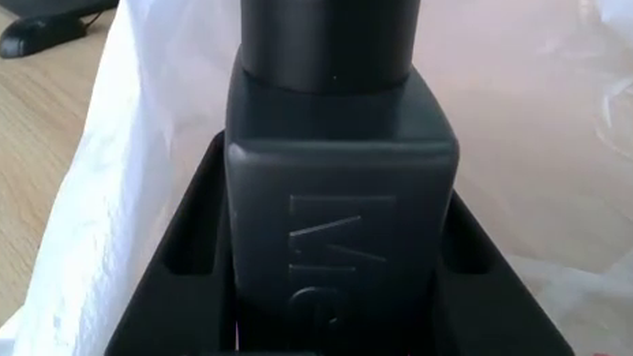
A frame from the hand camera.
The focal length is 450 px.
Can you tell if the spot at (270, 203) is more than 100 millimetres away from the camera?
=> Nope
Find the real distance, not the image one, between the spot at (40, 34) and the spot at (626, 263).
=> 492 millimetres or so.
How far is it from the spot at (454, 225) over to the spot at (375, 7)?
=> Around 51 millimetres.
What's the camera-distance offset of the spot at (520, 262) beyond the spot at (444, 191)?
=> Roughly 104 millimetres.
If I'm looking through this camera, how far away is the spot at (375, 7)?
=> It's 69 millimetres away.
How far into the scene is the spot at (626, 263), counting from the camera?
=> Depth: 163 millimetres.
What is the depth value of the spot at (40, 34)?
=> It's about 418 millimetres away.
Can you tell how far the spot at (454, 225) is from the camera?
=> The camera is 98 millimetres from the spot at (454, 225).
